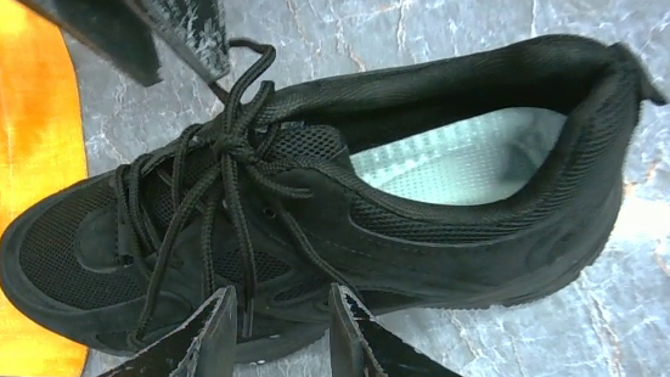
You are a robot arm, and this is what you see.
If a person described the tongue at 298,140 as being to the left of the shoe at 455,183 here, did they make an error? no
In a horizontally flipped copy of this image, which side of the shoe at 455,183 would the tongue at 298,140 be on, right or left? right
